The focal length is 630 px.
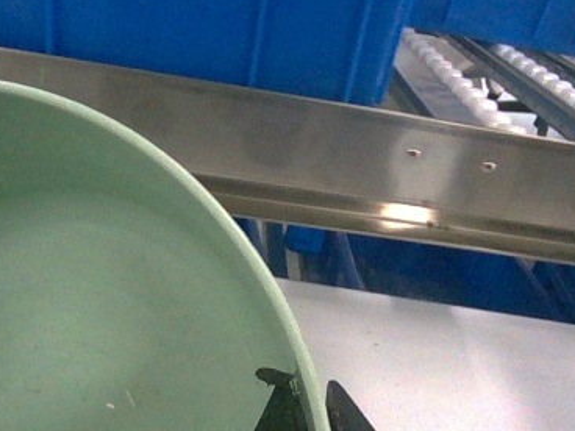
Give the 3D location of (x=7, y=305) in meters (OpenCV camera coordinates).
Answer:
(-0.058, 0.019, 0.125)

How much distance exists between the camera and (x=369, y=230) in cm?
50.4

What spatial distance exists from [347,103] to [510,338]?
0.915 feet

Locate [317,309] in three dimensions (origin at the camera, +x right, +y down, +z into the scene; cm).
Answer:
(2.7, 8.4, 54.8)

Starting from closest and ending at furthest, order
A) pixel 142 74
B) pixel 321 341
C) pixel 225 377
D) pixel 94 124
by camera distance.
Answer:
pixel 94 124, pixel 225 377, pixel 142 74, pixel 321 341

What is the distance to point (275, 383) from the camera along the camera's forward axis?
0.10 meters

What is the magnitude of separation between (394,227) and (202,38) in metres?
0.21

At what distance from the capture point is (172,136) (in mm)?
446

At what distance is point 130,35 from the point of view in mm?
423

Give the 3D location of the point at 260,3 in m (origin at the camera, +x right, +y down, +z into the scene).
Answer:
(-0.018, -0.136, 0.412)

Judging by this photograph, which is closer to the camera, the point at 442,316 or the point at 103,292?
the point at 103,292

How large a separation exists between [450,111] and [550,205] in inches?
4.47

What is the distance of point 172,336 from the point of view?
0.394 feet

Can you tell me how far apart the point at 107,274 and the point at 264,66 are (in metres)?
0.34

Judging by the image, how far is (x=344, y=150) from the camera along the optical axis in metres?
0.46

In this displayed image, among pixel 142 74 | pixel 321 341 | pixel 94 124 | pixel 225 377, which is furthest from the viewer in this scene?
pixel 321 341

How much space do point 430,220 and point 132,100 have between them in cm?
24.8

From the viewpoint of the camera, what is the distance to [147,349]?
122mm

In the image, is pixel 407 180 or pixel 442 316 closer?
pixel 407 180

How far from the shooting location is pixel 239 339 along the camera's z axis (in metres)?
0.11

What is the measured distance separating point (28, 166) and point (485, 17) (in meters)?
0.95

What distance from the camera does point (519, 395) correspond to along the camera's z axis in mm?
519

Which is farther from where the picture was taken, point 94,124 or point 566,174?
point 566,174
